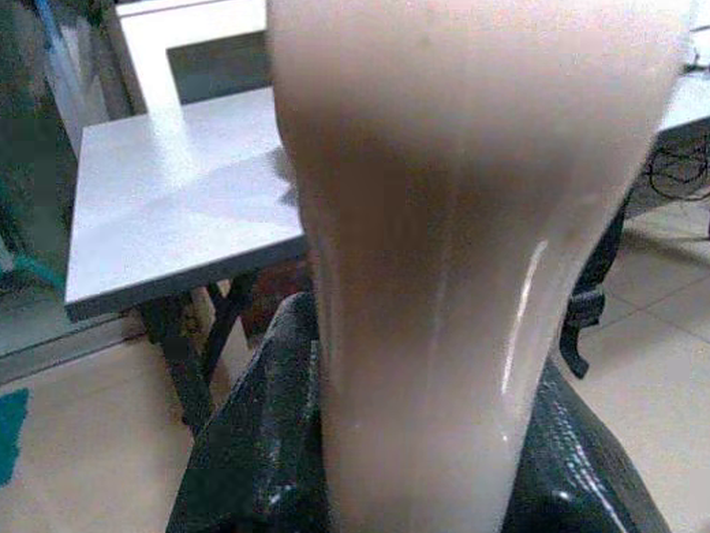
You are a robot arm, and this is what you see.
[request] How far apart are point column 120, row 21 and point column 433, row 507 in real space, point to point?
(1) 100 cm
(2) 153 cm
(3) 356 cm
(4) 234 cm
[reply] (1)
[request] Determine the additional camera distance of point column 94, row 256 over point column 333, row 522.
(1) 91 cm
(2) 45 cm
[reply] (2)
[request] how far away is point column 41, row 22 from the camera in this shot
(1) 410 cm
(2) 265 cm
(3) 111 cm
(4) 172 cm
[reply] (3)
[request] Of point column 120, row 21 and point column 433, row 507, which sits deeper in the scene?
(1) point column 120, row 21
(2) point column 433, row 507
[reply] (1)
[request] Straight-line distance, point column 391, row 522 to point column 94, row 256?
(1) 17 cm
(2) 10 cm
(3) 51 cm
(4) 29 cm
[reply] (3)
[request] So how far away from us is point column 391, row 522 in this picture?
(1) 6 cm
(2) 44 cm
(3) 22 cm
(4) 11 cm
[reply] (1)
